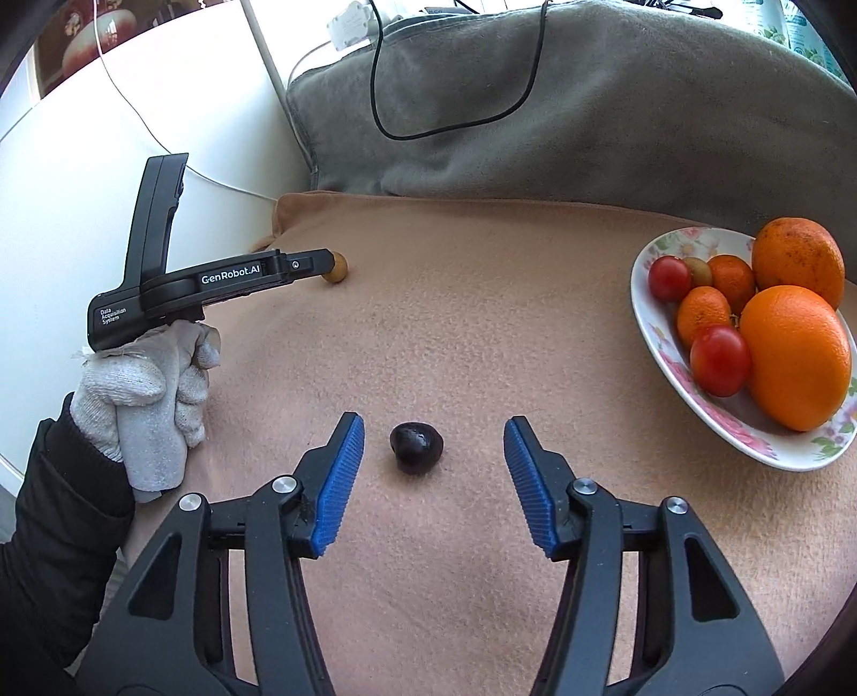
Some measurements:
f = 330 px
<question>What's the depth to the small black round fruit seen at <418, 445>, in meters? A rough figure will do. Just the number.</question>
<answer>0.14</answer>
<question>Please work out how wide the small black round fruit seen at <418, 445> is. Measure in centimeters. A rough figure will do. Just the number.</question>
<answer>2</answer>
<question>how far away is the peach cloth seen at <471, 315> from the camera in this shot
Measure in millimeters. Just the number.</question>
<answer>210</answer>
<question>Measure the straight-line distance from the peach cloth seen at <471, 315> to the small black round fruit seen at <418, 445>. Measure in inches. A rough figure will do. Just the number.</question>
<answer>4</answer>
